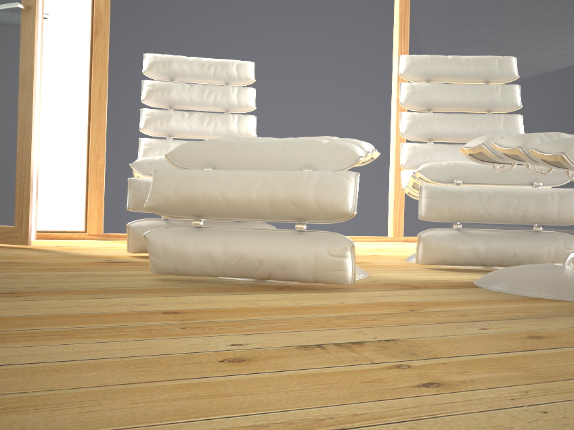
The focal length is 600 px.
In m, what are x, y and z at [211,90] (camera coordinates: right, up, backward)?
(-0.38, 0.62, -3.00)

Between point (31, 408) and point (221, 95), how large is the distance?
253cm

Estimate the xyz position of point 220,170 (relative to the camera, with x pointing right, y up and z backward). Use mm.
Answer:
(-175, 117, -1578)

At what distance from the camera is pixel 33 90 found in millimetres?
2510

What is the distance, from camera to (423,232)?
212 cm

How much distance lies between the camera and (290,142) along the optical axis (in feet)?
5.37

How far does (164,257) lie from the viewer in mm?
1581

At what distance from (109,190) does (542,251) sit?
2.24 meters

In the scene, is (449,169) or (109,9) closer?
(449,169)

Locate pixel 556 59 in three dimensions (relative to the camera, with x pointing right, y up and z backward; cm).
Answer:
(200, 115, -439)

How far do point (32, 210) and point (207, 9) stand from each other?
1.61m

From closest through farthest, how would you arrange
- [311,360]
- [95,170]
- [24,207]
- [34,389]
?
[34,389]
[311,360]
[24,207]
[95,170]

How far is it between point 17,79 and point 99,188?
826 millimetres

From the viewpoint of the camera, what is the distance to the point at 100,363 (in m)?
0.77

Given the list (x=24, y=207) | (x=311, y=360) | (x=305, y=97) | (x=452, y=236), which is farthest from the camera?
(x=305, y=97)

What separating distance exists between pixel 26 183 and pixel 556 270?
2.05 metres

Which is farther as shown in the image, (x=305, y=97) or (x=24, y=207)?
(x=305, y=97)

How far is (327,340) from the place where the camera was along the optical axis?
3.06 ft

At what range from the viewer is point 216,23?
137 inches

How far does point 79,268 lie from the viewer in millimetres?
1842

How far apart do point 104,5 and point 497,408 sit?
3172 millimetres

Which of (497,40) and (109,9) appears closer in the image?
(109,9)

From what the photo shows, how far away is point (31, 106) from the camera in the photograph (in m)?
2.51
